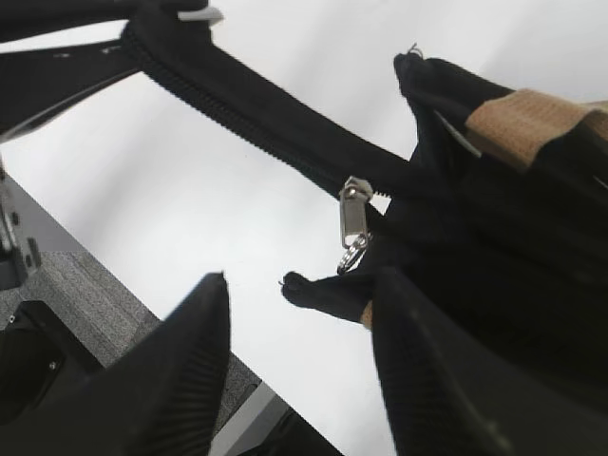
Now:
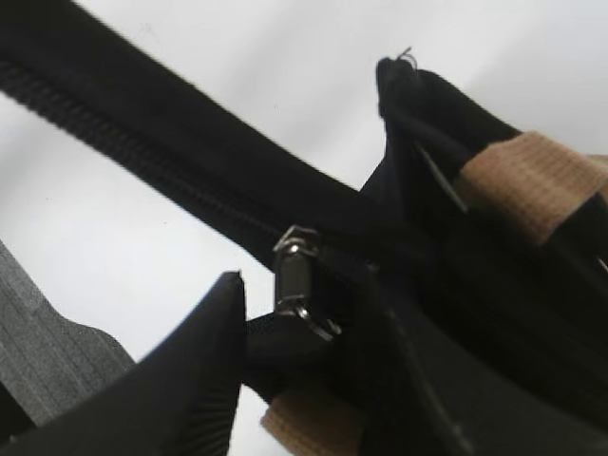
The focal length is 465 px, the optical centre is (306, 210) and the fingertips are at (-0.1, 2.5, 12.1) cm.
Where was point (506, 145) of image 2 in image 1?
[499, 101]
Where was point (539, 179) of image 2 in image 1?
[527, 120]
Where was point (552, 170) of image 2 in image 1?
[540, 114]
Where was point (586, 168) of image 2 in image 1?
[568, 108]
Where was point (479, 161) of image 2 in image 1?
[477, 114]
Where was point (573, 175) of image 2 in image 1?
[557, 115]
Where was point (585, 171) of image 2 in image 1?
[567, 111]
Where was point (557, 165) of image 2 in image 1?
[544, 110]
